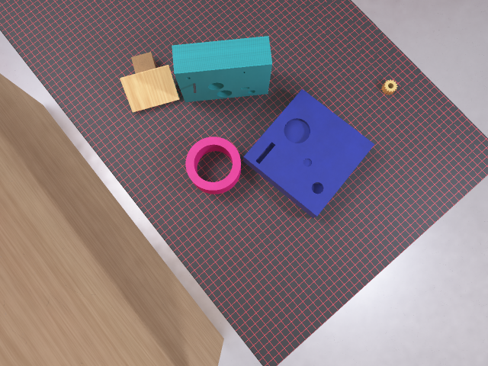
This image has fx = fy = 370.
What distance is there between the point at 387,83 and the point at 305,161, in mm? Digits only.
256
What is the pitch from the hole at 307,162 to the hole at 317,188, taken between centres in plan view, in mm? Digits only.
54
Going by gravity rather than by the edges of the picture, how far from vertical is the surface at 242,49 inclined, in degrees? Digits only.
90
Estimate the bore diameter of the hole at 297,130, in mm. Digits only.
53
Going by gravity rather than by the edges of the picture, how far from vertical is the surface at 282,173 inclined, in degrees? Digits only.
90
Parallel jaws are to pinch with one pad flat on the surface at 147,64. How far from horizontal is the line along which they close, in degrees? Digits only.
90
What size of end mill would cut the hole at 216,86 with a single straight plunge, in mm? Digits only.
31
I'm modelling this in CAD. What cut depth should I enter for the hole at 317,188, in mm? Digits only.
15
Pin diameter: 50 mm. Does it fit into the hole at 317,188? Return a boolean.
false
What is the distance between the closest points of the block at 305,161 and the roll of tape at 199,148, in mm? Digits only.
7
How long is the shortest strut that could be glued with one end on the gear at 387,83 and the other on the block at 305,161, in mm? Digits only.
123
